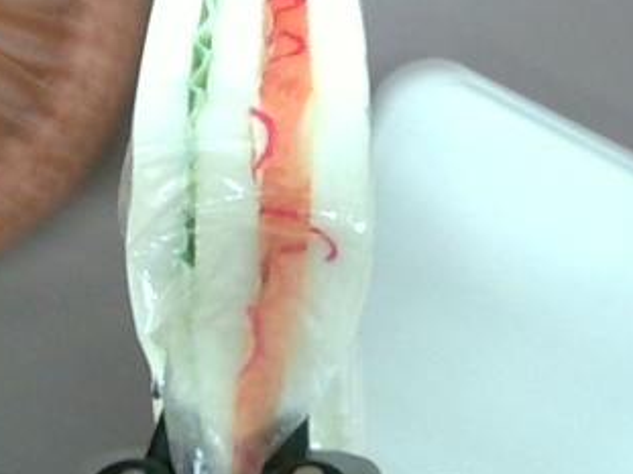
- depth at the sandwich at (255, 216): 0.139m
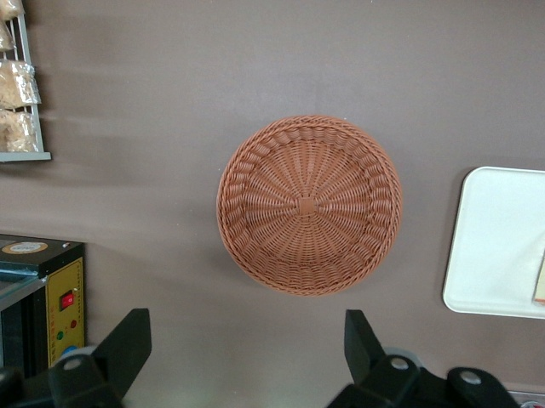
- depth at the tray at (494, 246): 0.582m
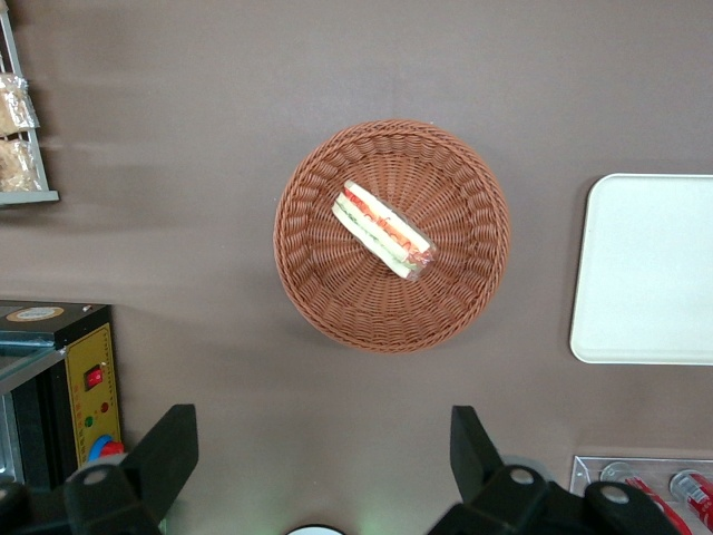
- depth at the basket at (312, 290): 0.578m
